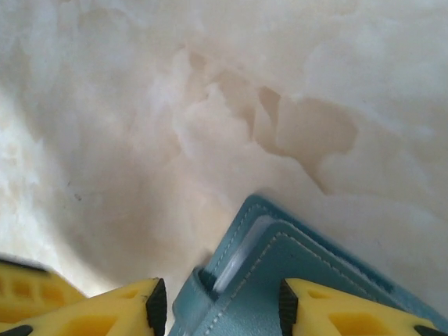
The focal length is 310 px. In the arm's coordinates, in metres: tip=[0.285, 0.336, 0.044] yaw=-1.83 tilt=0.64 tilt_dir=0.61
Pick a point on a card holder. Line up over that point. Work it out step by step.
Card holder: pixel (245, 307)
Where the gripper would land: (228, 289)
Offset right in the image ≈ 0.006 m
Offset up in the image ≈ -0.006 m
Image right, in the arm's axes = (cos(yaw), sin(yaw)) = (cos(-1.83), sin(-1.83)) = (-0.256, -0.967)
Image up, in the arm's axes = (-sin(yaw), cos(yaw)) = (0.967, -0.256)
Move = offset right × image right + offset up × image up = 0.006 × (-0.256, -0.967) + (-0.006) × (0.967, -0.256) = (-0.007, -0.004) m
New position = tip + move = (0.285, 0.336) + (-0.007, -0.004) = (0.278, 0.332) m
Length of the move = √((-0.007)² + (-0.004)²) = 0.008 m
Lined up before moving (within 0.02 m)? 0.008 < 0.02, so yes
